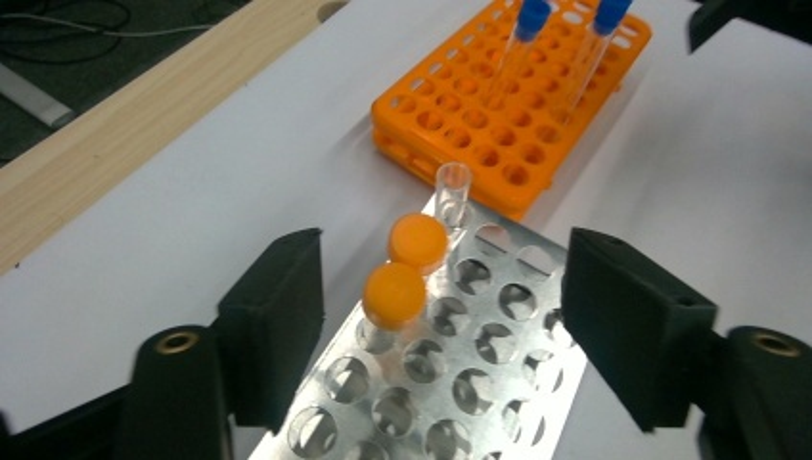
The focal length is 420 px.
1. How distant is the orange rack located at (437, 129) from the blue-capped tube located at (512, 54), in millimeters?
68mm
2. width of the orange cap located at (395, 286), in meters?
0.019m
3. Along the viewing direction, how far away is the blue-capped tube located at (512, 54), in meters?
0.247m
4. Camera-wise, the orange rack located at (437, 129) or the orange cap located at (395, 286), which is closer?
the orange cap
